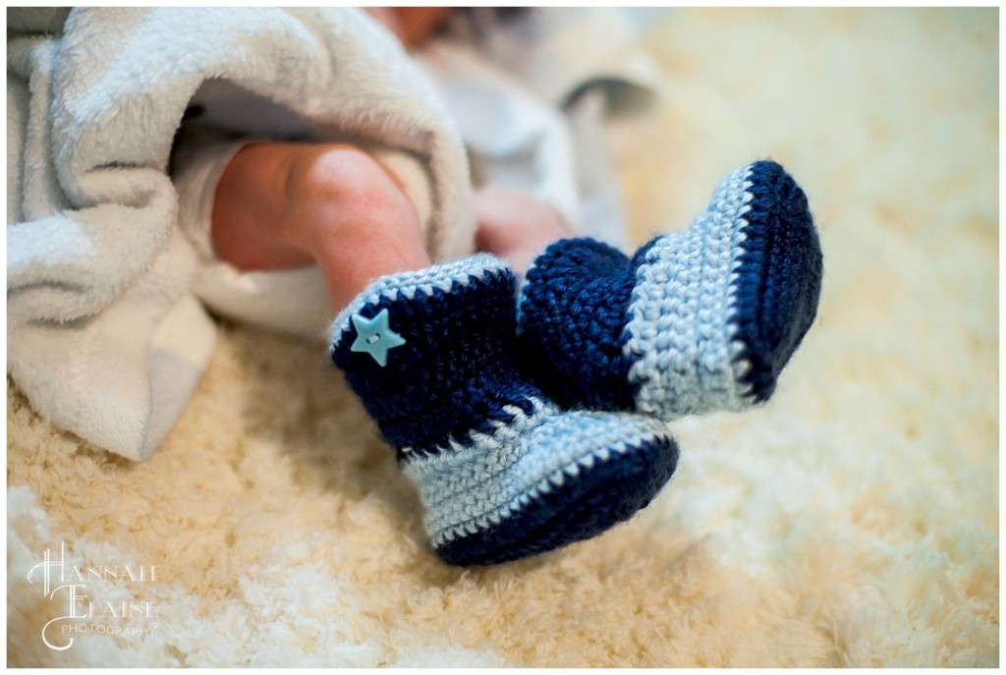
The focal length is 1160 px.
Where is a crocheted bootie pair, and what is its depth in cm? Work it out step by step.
Location: (577, 364)
Edges: (400, 452), (818, 251)
Apparent size = √((818 − 400)² + (452 − 251)²) = 464 px
Real size ≈ 16.0 cm
Depth = focal length × real size ÷ apparent size = 1160 × 16.0 ÷ 464 = 40.0 cm
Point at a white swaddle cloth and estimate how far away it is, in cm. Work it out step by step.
Location: (258, 84)
Edges: (12, 259), (631, 33)
Apparent size = √((631 − 12)² + (259 − 33)²) = 659 px
Real size ≈ 26.1 cm
Depth = focal length × real size ÷ apparent size = 1160 × 26.1 ÷ 659 = 45.9 cm
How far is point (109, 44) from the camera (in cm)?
43.8
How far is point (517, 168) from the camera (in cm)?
58.5
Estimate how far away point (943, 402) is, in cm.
53.5
